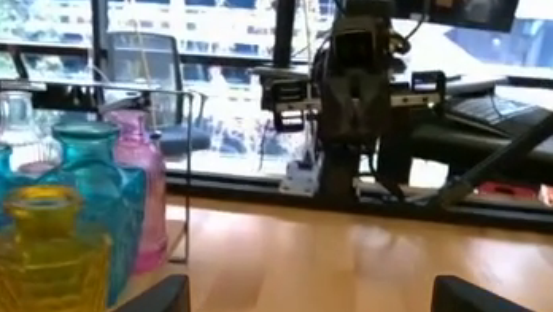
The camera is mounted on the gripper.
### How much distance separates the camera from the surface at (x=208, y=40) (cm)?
321.5 centimeters.

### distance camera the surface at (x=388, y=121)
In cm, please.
53.1 centimeters.

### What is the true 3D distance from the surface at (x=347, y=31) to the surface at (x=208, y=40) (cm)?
277.2 centimeters.

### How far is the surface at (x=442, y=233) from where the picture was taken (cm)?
68.2 centimeters.

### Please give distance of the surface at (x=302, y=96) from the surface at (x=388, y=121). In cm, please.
9.8 centimeters.

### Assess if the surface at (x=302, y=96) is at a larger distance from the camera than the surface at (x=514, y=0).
No.

